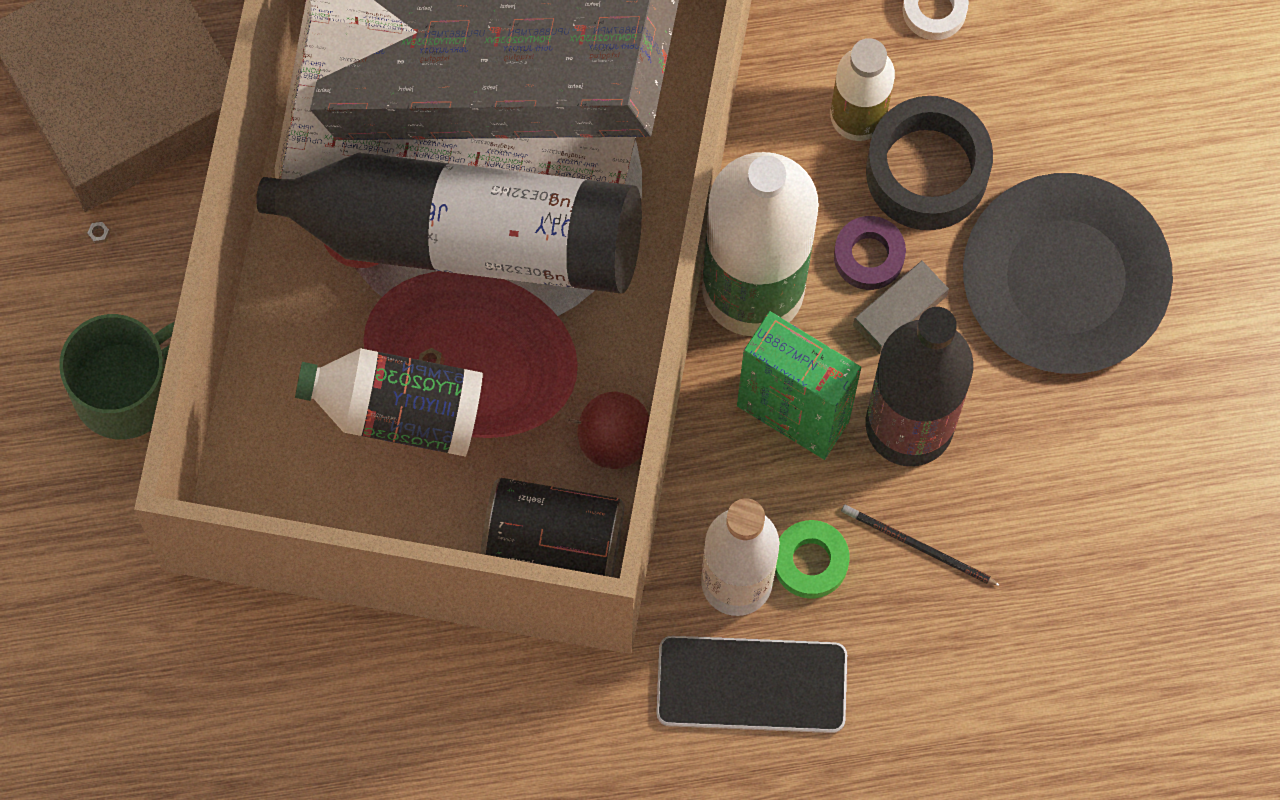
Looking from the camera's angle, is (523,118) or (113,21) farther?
(113,21)

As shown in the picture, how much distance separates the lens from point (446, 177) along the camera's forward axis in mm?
3390

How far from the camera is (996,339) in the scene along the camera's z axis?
3.57m

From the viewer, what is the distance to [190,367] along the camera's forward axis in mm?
3388

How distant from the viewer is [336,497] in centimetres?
353.9

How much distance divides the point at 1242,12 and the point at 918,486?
516mm

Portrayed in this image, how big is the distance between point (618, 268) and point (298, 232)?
362 millimetres

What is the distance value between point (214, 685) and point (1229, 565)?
85.7cm

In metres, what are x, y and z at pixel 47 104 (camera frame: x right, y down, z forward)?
(-0.502, -0.250, 3.556)

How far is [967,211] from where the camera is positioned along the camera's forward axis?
3594 mm

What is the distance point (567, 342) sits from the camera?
3.53 metres

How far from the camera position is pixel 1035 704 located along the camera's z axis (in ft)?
11.49

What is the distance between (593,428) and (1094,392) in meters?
0.43

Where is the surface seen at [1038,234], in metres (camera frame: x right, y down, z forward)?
(0.342, -0.142, 3.604)

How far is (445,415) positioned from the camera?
3379mm

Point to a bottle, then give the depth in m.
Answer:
[467,219], 3.372 m
